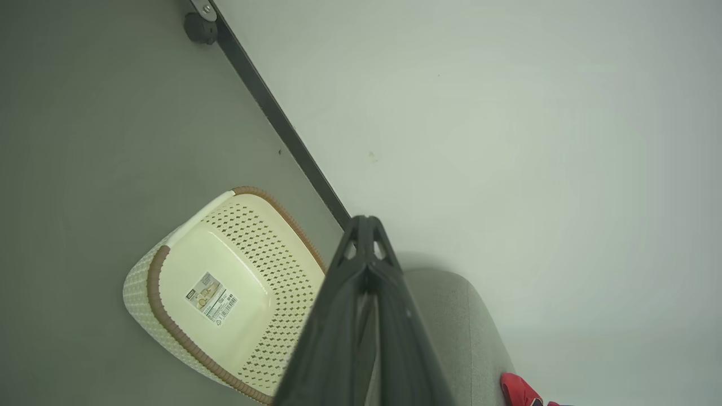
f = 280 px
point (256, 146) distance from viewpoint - 25.4 in
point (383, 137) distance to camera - 25.7 in
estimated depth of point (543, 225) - 26.4 in
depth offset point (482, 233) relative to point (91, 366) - 16.4 in
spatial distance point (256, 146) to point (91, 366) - 19.3 in
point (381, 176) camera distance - 28.3 in
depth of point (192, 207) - 19.0 in
